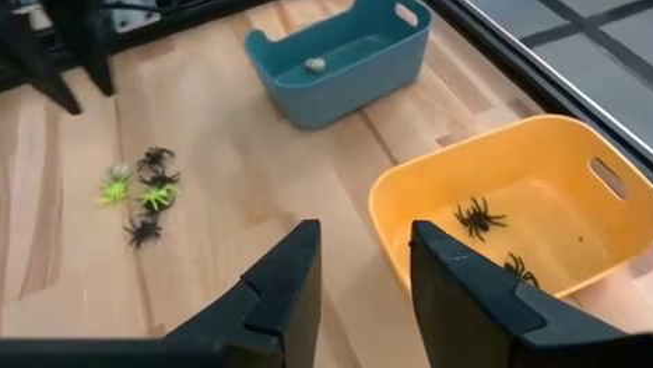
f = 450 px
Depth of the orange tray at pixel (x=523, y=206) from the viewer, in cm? 31.9
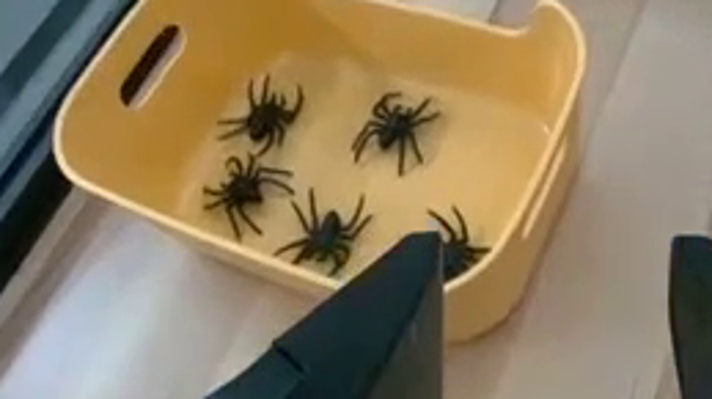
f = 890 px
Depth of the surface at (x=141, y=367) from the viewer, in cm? 30.8
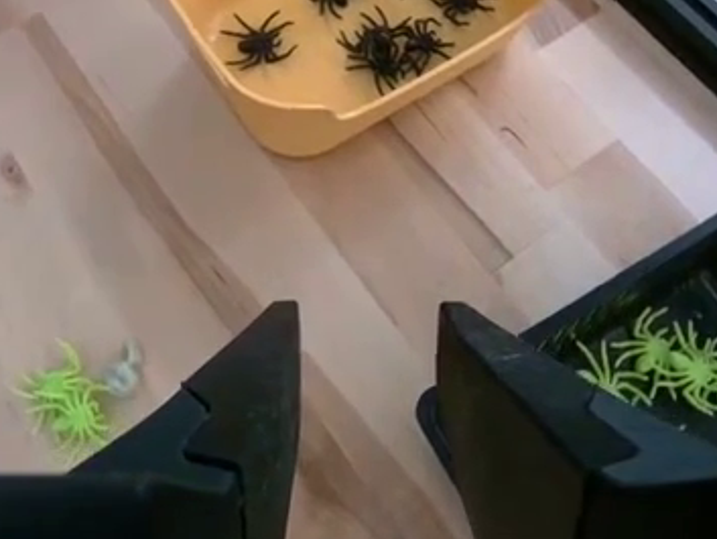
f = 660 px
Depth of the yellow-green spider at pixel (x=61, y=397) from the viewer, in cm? 23.9
